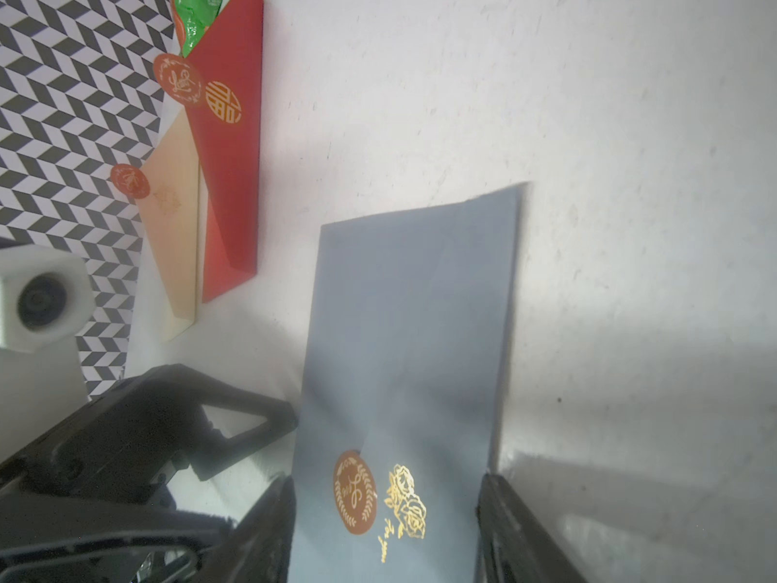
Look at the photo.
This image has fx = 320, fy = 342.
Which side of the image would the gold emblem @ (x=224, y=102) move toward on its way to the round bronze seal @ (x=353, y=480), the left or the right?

Right.

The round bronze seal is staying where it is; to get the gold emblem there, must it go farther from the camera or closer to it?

Closer.

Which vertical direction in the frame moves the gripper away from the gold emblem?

Down.

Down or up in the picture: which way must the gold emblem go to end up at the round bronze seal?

Down.

